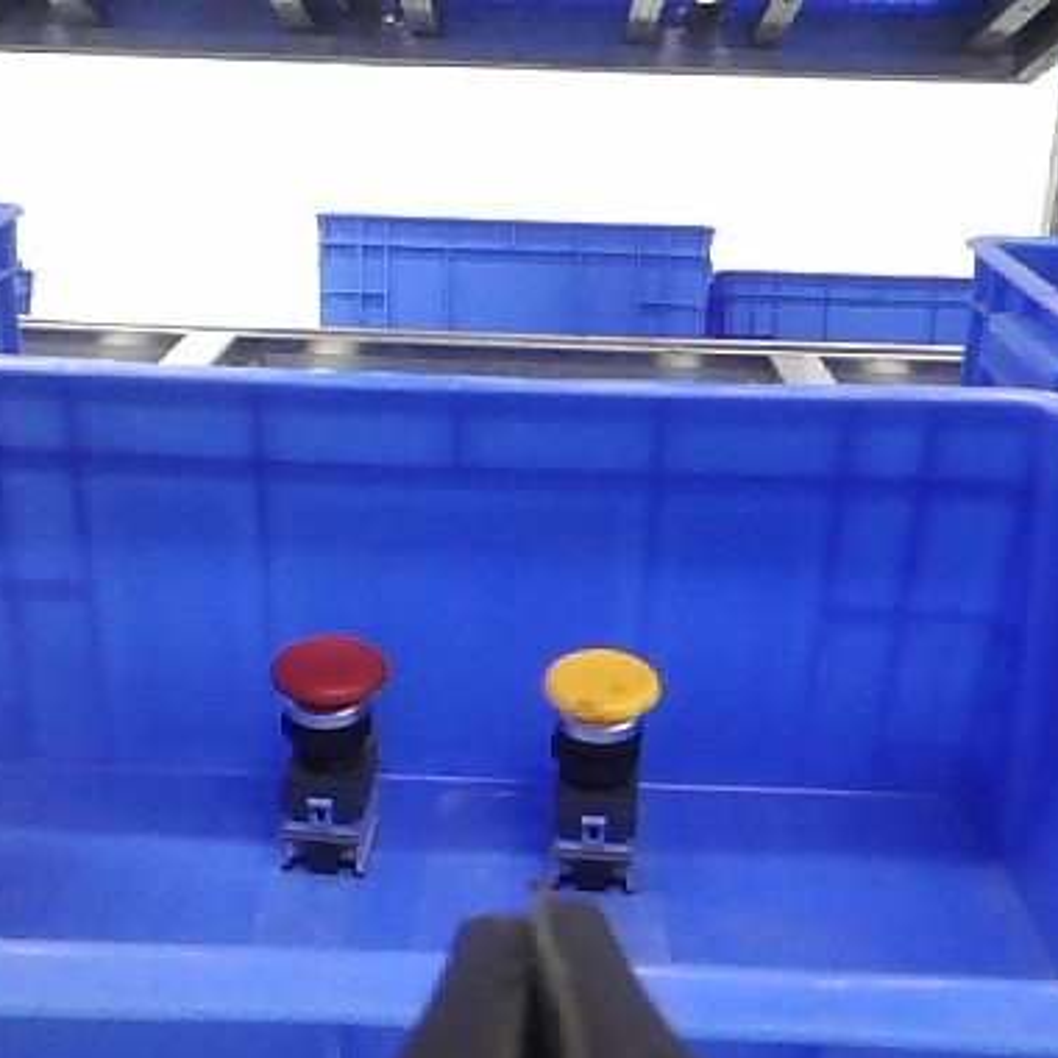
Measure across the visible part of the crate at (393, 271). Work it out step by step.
Actual span ≈ 34.5 cm
Opposite edges: (322, 270), (709, 283)
Span in pixels = √((709 − 322)² + (283 − 270)²) = 387 px
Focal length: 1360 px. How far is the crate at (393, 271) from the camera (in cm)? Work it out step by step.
Distance = focal length × actual span ÷ span in pixels = 1360 × 34.5 ÷ 387 = 121.2 cm
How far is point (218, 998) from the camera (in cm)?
17.7
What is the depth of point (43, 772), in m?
0.501
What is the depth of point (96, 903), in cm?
43.6
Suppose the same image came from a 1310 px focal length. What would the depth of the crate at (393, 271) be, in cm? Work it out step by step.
Distance = focal length × actual span ÷ span in pixels = 1310 × 34.5 ÷ 387 = 116.8 cm
